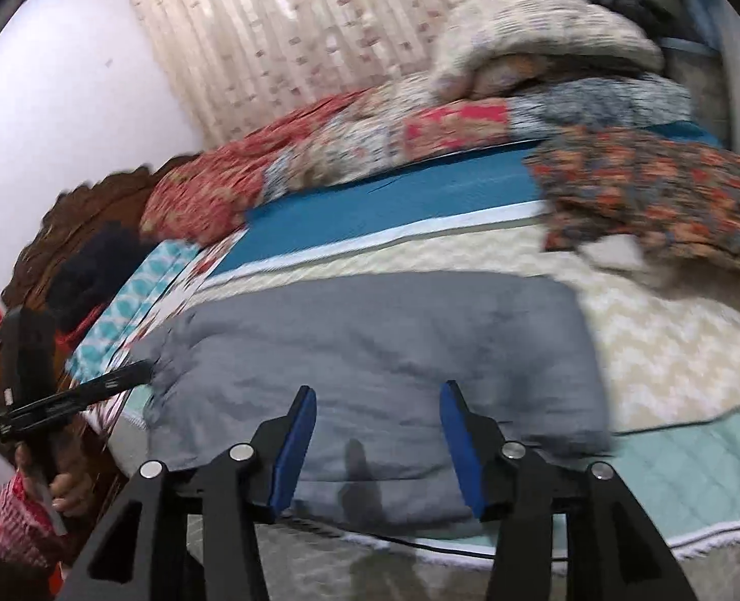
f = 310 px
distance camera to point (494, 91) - 556 millimeters
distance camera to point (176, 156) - 1278 millimeters
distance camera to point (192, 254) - 1022 millimeters
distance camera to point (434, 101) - 644 millimeters
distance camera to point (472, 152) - 576 millimeters
